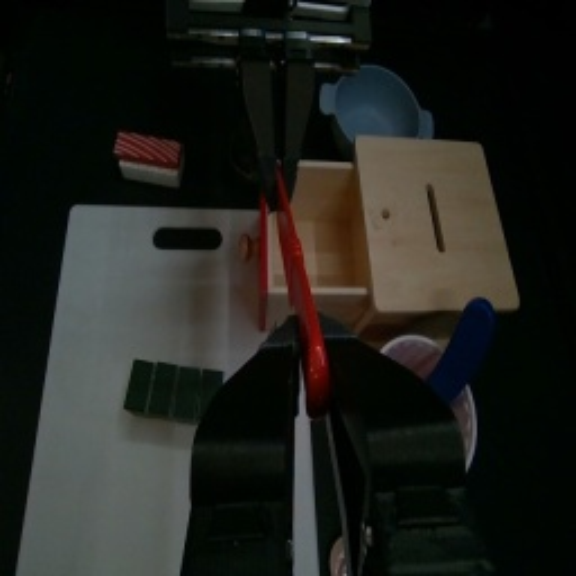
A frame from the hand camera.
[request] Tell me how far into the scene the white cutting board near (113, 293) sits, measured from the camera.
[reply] 36.6 cm
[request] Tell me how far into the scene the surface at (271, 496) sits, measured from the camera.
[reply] 7.1 cm
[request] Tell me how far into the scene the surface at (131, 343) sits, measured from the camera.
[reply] 35.5 cm
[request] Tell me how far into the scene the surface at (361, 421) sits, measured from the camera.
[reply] 8.0 cm
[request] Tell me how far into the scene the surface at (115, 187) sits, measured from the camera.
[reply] 39.9 cm
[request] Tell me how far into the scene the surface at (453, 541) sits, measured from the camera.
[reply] 6.5 cm
